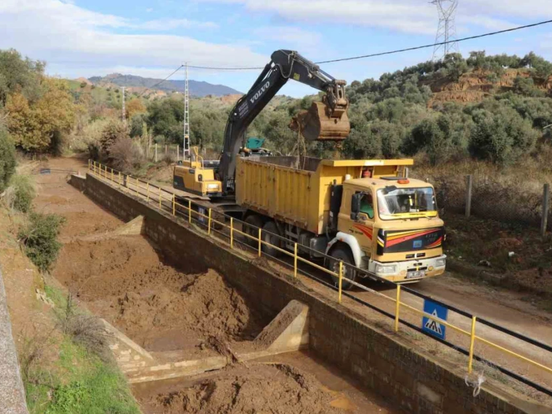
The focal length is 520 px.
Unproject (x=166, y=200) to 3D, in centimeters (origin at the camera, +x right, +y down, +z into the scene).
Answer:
(-481, -29, 2258)

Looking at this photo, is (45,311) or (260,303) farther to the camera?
(260,303)

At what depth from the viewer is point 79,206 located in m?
26.9

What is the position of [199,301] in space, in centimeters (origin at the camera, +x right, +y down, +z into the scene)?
(-185, 228, 1240)

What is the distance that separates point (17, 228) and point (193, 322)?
192 inches

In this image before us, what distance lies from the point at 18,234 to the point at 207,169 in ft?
23.0

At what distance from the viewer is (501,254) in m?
13.5

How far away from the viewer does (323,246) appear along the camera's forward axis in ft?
39.7

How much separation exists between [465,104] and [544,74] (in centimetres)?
891

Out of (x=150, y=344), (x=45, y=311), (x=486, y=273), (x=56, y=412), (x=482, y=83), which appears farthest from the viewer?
(x=482, y=83)

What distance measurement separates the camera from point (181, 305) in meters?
12.2

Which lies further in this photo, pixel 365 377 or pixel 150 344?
pixel 150 344

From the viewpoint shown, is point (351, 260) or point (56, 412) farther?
point (351, 260)

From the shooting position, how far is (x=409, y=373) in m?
7.87

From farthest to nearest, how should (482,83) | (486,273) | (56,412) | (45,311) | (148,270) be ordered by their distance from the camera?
(482,83) → (148,270) → (486,273) → (45,311) → (56,412)

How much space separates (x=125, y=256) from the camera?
1656cm

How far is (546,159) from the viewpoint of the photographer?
67.3ft

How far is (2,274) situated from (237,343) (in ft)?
14.4

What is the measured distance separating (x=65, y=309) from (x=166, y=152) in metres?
28.7

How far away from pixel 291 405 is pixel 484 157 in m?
16.4

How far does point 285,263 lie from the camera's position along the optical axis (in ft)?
39.5

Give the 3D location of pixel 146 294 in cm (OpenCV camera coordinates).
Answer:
(-337, 227, 1329)

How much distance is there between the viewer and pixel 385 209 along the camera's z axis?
1059 cm
